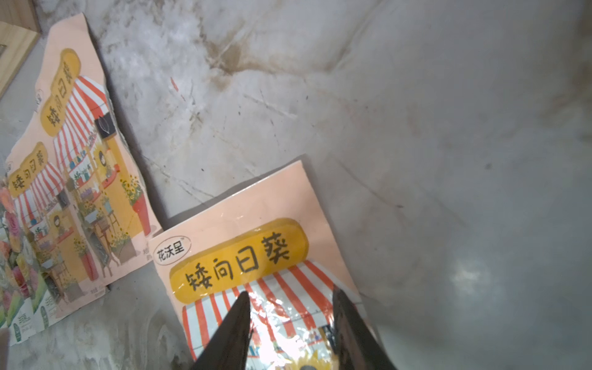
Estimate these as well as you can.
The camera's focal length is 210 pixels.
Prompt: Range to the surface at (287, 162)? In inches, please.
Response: 4

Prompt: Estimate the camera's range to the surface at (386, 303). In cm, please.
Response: 9

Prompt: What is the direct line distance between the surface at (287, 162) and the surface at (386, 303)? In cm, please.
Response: 7

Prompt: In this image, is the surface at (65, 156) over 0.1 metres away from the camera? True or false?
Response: True.

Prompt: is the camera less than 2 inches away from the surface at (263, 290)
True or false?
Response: False.

